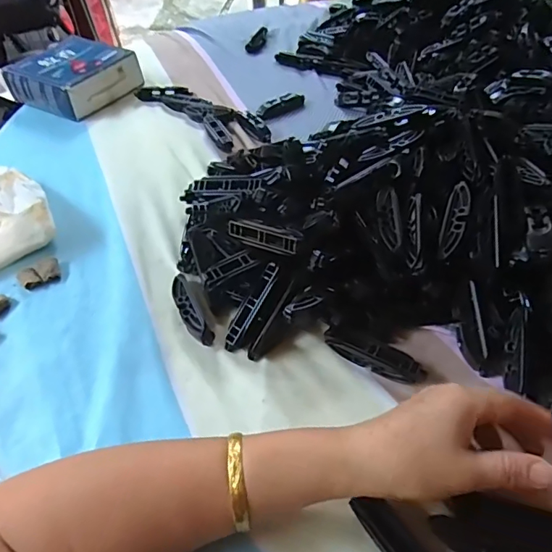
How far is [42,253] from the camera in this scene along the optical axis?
49.3 cm

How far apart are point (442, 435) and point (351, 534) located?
0.092m

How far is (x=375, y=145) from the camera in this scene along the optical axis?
447 millimetres

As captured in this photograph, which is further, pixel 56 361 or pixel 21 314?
pixel 21 314

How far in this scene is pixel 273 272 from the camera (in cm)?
40.0

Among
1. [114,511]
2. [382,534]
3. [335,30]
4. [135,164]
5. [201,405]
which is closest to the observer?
[114,511]

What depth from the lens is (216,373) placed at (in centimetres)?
38.8

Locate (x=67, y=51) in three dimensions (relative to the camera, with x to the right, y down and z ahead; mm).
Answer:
(-327, -353, 766)

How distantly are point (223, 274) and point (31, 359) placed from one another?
178 millimetres

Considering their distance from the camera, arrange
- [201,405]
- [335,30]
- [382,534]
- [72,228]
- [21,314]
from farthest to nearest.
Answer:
[335,30] > [72,228] > [21,314] > [201,405] > [382,534]

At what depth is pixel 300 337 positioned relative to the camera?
0.406m

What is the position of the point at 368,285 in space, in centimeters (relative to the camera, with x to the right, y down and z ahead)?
(7.5, 0.7, 39.4)

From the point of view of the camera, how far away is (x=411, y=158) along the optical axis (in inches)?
17.33

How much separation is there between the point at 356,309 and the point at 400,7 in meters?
0.624

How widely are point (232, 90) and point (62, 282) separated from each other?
0.433 metres

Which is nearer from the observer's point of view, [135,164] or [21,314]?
[21,314]

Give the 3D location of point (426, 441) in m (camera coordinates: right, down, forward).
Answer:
(0.082, 0.090, 0.265)

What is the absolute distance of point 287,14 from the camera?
0.990 metres

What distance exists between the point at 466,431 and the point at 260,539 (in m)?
0.138

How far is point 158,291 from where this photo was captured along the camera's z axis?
450mm

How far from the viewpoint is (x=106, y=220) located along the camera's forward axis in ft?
1.738

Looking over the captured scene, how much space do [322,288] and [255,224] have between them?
80mm

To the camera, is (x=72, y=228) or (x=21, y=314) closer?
(x=21, y=314)
